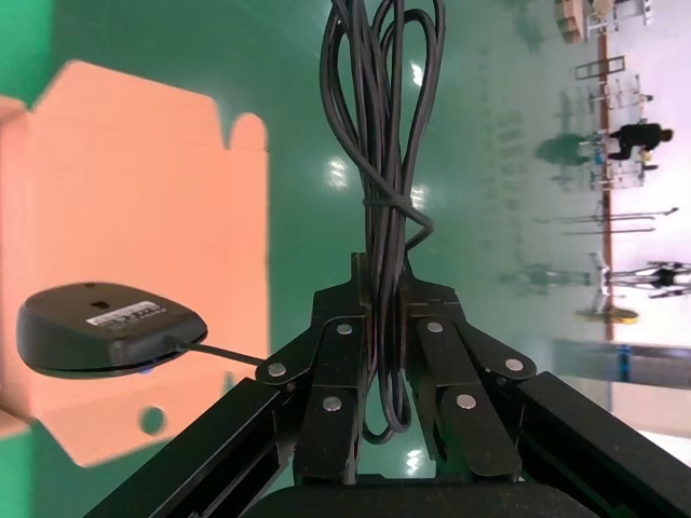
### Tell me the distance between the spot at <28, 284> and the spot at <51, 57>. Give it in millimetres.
Approximately 207 mm.

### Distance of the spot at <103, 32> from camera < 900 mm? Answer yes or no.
Yes.

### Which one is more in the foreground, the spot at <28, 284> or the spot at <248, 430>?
The spot at <248, 430>.

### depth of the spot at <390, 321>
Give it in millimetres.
Approximately 133 mm.

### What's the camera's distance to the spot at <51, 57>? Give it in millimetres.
Approximately 423 mm.

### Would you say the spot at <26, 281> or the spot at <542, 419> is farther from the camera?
The spot at <26, 281>.

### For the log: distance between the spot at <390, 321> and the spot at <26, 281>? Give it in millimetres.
Approximately 360 mm.

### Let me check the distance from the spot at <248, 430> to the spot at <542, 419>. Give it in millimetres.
Approximately 55 mm.

